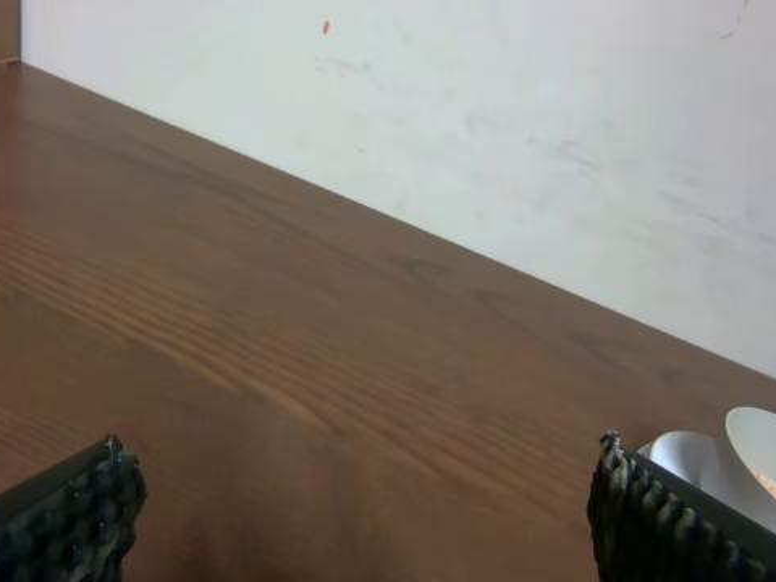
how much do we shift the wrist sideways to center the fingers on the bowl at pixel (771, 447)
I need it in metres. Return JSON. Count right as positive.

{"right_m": 0.277}

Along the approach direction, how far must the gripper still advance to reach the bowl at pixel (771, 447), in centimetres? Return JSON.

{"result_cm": 20.5}

